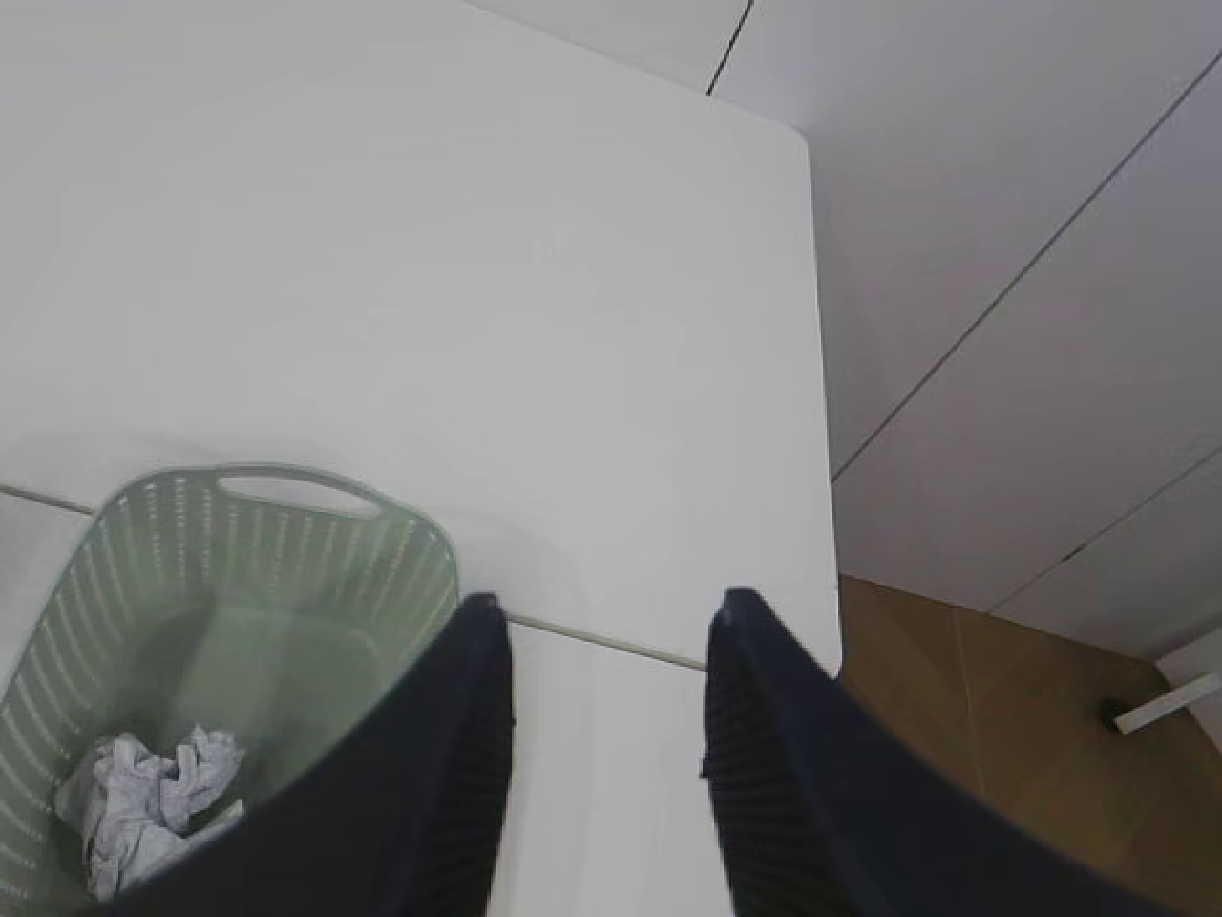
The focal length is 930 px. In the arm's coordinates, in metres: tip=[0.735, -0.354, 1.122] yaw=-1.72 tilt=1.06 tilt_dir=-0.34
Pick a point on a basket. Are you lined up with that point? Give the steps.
Basket: pixel (289, 488)
Going straight down, the gripper lands: below the image
Gap right in the image ≈ -0.047 m
Gap up in the image ≈ 0.166 m
Image right, in the arm's axes = (cos(yaw), sin(yaw)) = (cos(-1.72), sin(-1.72)) = (-0.149, -0.989)
Image up, in the arm's axes = (-sin(yaw), cos(yaw)) = (0.989, -0.149)
Move = gap right · image right + gap up · image up = -0.047 · (-0.149, -0.989) + 0.166 · (0.989, -0.149) = (0.171, 0.022) m
Target = tip + move = (0.735, -0.354) + (0.171, 0.022) = (0.906, -0.332) m
Length of the move = √(0.171² + 0.022²) = 0.172 m
Lined up (within 0.02 m)? 0.172 ≥ 0.02, so no
